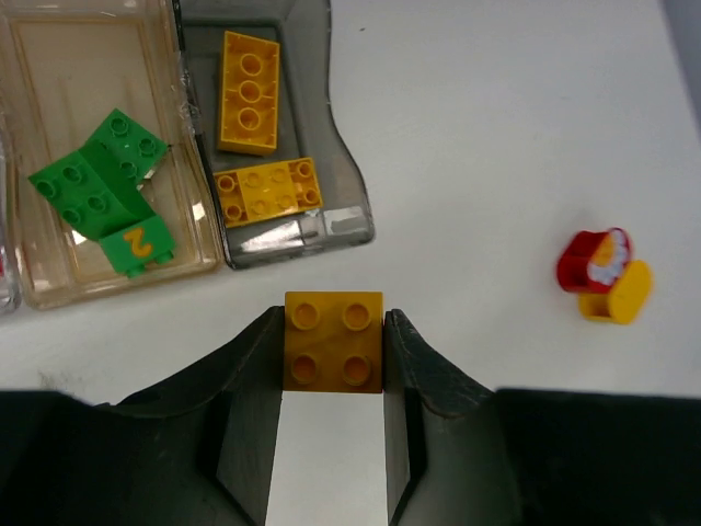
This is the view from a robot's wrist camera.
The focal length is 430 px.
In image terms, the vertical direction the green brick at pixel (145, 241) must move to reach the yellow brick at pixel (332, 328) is down.
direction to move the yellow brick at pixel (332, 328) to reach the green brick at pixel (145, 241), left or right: left
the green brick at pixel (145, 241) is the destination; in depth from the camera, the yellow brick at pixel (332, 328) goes farther
